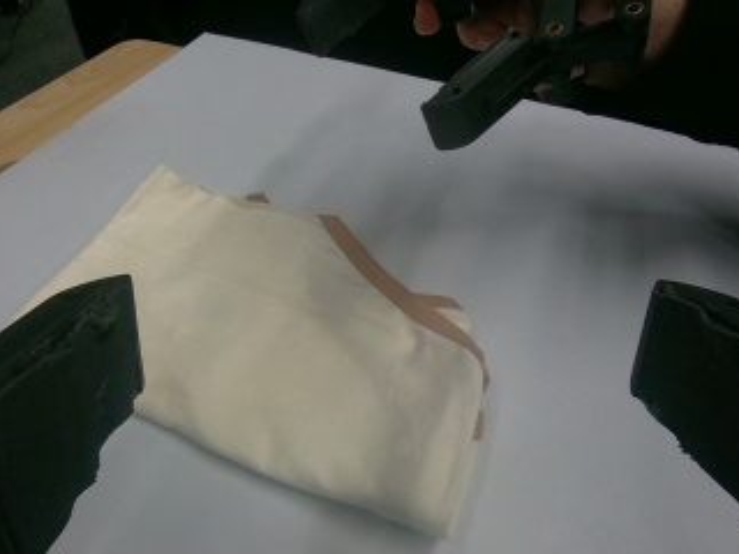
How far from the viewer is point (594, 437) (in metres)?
0.235

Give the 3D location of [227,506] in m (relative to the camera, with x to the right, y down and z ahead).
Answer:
(-0.057, 0.092, 0.197)

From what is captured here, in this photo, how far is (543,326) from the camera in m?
0.278

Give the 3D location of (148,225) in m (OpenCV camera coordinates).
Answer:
(-0.131, -0.031, 0.289)

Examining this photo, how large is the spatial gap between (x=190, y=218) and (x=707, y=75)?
0.921 ft

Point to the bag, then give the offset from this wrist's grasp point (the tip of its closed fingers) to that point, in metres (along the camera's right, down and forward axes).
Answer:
[312,358], offset (-0.030, 0.033, 0.124)

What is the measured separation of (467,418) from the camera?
0.205 meters

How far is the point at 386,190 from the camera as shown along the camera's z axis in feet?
1.140

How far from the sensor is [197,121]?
0.388m

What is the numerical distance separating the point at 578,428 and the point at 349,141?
0.254 metres

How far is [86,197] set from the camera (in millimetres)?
315

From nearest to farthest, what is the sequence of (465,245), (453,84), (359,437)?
(453,84), (359,437), (465,245)

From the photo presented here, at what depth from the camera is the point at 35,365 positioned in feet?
0.196

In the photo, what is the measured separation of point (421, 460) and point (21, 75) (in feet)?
6.729

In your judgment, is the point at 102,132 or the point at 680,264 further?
the point at 102,132

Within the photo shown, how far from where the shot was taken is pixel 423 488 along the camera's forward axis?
0.613ft

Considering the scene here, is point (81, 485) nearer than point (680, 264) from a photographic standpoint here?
Yes

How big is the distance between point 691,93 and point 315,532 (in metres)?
0.271
